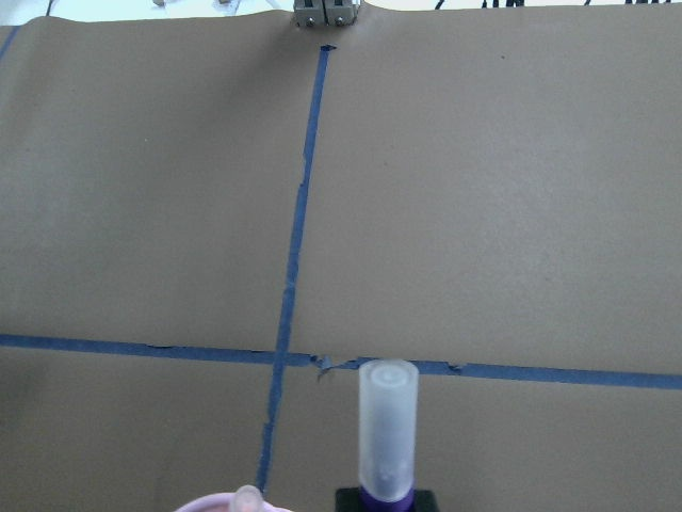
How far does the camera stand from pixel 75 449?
0.36m

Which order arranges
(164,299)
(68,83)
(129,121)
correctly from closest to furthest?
(164,299) < (129,121) < (68,83)

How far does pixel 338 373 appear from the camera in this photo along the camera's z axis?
1.202 feet

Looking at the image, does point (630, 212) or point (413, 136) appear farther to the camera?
point (413, 136)

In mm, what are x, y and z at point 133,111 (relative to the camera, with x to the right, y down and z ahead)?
(-221, -151, 522)

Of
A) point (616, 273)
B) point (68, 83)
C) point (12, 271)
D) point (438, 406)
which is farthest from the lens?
point (68, 83)

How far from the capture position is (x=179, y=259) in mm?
429

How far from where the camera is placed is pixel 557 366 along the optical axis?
35.1cm

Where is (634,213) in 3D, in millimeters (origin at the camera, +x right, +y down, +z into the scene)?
(239, -33, 402)

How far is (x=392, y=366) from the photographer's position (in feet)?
0.46

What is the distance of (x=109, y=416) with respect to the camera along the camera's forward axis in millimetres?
370

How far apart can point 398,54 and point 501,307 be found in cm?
29.4

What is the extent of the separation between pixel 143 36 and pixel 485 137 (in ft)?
1.35

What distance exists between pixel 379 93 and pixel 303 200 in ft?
0.47

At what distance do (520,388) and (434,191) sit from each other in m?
0.18

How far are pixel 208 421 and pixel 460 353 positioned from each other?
0.629ft

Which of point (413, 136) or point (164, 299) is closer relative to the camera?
point (164, 299)

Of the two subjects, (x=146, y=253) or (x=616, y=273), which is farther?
(x=146, y=253)

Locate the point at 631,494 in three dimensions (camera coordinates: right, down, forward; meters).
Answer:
(0.183, 0.152, 0.309)

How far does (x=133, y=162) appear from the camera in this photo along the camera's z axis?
488 mm

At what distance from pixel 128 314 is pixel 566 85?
450 mm

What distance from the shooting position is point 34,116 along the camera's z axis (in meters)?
0.54

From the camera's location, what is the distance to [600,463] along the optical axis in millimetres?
319
